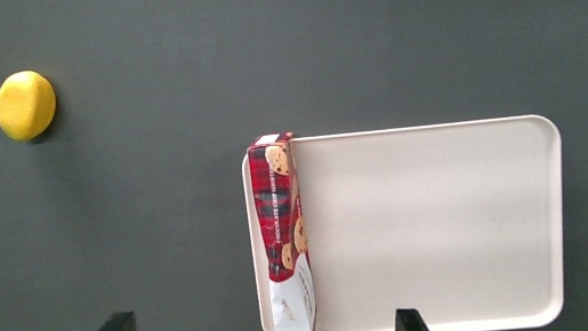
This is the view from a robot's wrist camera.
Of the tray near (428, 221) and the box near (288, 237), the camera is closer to the box.
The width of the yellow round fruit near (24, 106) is 76 mm.
